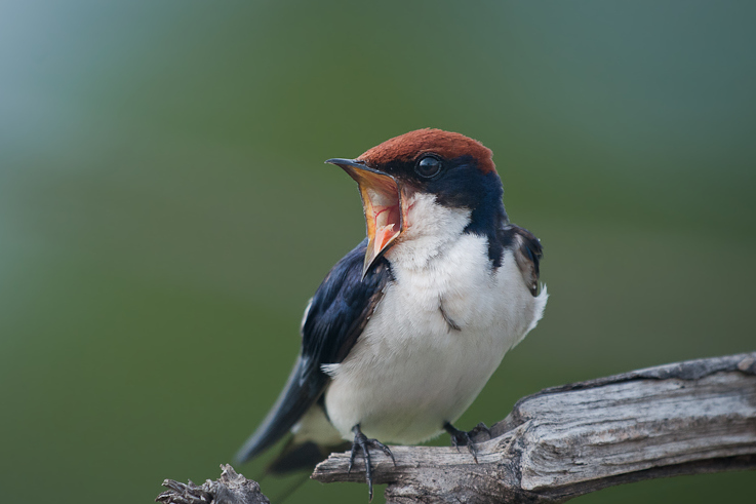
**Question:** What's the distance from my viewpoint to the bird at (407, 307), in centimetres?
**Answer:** approx. 18.4 cm

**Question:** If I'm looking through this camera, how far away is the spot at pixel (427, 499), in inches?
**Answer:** approx. 6.9 in

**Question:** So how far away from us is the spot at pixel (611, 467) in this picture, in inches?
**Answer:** approx. 6.4 in

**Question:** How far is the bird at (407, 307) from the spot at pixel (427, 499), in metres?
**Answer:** approx. 0.037 m

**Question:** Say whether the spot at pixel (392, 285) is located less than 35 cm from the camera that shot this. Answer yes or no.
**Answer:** yes

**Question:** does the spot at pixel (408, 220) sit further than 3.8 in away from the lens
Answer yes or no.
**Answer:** yes

